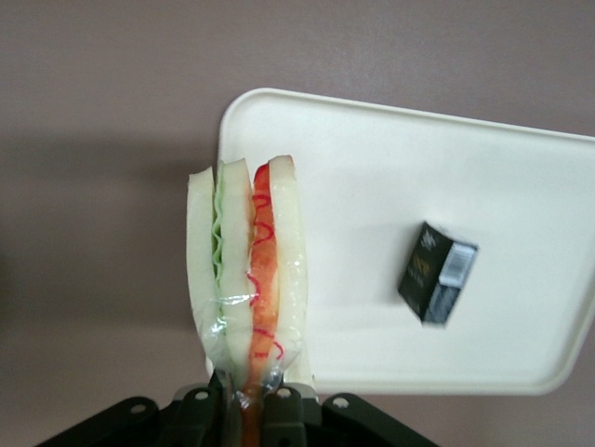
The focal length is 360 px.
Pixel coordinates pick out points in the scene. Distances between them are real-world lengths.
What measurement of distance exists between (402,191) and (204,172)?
194 mm

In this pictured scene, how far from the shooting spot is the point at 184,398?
0.343 ft

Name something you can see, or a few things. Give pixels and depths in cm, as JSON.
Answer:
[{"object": "sandwich", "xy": [247, 271], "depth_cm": 14.3}]

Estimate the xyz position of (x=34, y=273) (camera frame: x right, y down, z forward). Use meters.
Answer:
(-0.216, 0.037, 0.292)

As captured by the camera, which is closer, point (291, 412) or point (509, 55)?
point (291, 412)

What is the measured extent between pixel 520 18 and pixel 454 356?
1.016 ft

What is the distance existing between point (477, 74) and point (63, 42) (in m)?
0.31

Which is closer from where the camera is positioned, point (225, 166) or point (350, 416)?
point (350, 416)

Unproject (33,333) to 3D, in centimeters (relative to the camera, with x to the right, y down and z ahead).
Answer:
(-22.9, 9.0, 30.7)

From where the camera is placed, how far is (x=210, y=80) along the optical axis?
266 mm

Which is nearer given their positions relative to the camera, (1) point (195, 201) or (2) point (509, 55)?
(1) point (195, 201)

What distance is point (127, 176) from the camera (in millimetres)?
279

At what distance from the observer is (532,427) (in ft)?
1.37

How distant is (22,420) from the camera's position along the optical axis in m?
0.33

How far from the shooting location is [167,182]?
28.4 cm

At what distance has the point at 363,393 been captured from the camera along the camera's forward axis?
0.37 meters

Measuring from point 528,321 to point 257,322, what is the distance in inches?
13.62

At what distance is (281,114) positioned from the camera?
279 mm
